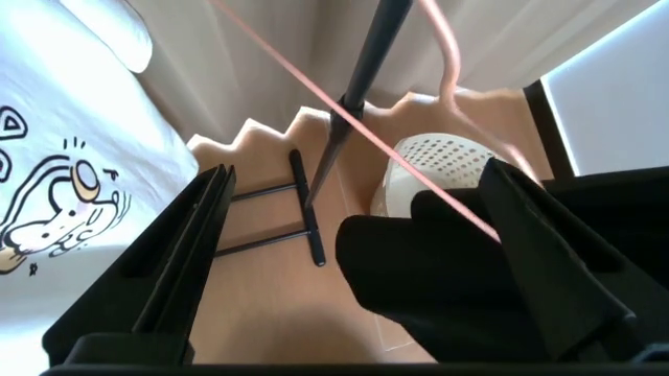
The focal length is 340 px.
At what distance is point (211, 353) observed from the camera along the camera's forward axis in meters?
1.01

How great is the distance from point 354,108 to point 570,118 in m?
1.12

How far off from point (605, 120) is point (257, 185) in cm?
111.0

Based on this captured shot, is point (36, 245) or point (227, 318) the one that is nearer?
point (36, 245)

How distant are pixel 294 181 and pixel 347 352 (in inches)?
23.03

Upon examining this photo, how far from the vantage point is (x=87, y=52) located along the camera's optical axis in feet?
1.29

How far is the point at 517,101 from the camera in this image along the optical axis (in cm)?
130.0

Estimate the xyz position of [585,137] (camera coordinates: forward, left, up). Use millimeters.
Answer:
(1078, -819, 166)

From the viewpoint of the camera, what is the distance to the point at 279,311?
3.496 feet

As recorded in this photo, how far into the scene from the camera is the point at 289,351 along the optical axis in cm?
103.9

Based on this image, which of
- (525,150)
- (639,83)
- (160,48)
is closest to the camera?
(160,48)

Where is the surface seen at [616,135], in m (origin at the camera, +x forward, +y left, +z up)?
(0.986, -0.839, 0.158)

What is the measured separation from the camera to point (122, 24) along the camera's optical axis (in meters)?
0.42

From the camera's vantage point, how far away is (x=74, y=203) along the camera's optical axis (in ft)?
1.32

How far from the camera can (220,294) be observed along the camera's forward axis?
1054mm

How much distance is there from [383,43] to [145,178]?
0.51m

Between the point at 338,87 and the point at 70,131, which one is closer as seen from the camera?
the point at 70,131

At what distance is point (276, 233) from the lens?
1.11 metres

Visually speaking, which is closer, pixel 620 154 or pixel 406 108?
pixel 620 154

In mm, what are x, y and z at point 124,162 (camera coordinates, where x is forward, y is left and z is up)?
(513, 321, 40)

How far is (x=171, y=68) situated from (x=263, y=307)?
0.75 meters

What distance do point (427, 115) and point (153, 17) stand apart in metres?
1.00

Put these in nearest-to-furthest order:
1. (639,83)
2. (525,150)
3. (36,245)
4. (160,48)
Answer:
(36,245)
(160,48)
(639,83)
(525,150)
